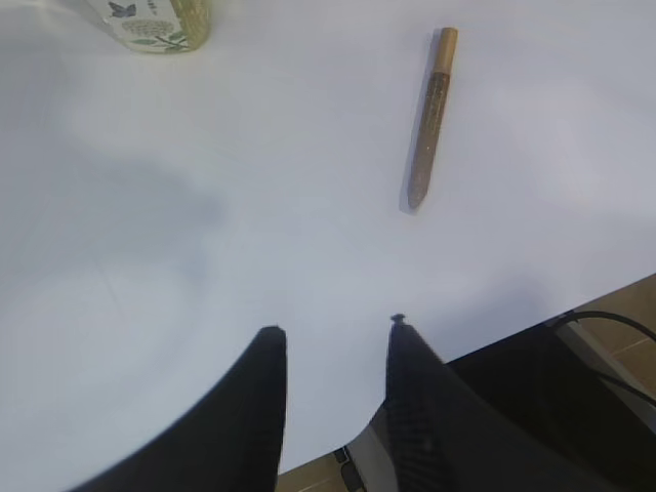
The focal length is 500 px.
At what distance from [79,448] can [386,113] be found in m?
0.309

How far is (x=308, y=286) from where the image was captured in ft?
1.152

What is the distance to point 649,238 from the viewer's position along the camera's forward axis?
370mm

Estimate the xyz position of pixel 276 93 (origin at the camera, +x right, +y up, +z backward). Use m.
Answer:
(-0.036, 0.093, -0.347)

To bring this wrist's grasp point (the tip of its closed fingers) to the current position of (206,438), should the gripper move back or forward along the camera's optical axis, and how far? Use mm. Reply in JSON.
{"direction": "back", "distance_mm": 46}

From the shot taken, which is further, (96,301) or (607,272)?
(607,272)

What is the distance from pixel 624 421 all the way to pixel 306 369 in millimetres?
419

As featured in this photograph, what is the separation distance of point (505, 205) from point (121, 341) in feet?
0.926

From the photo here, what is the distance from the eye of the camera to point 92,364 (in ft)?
1.118

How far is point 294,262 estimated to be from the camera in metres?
0.350

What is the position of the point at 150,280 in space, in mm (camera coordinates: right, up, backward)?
(-121, -35, -343)

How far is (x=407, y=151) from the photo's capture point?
355 millimetres

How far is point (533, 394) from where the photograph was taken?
42.3 centimetres

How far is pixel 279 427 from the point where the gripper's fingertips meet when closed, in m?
0.021

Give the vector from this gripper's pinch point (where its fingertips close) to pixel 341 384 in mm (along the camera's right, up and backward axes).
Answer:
(7, -77, -234)

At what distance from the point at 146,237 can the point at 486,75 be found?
261 mm

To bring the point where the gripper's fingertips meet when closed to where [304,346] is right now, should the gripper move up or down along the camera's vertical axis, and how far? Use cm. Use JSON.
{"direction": "down", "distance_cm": 5.0}

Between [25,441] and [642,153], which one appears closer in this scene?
[25,441]

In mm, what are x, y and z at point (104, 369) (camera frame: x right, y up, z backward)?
(-151, -94, -342)

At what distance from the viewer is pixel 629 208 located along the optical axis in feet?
1.209

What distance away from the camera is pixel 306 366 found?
35.2 cm

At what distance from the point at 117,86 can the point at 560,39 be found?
30.9 centimetres

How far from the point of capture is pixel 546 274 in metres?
0.365

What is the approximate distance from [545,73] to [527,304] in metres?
0.166
